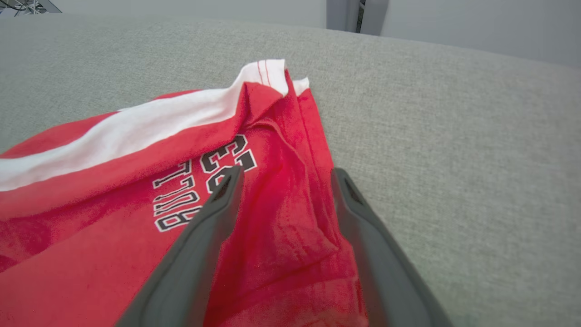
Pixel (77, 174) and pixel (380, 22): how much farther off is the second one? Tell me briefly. Looks like 11.4 inches.
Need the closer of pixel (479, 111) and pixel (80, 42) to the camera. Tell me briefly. Going with pixel (479, 111).
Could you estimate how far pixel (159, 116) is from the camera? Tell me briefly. About 5.1 inches from the camera.
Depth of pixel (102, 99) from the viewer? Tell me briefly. Looks like 6.8 inches.
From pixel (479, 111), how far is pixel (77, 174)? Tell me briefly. It's about 9.6 inches.
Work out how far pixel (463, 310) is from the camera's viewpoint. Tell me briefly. It's 3.7 inches away.
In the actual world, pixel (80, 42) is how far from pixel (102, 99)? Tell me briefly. 4.4 inches or so.
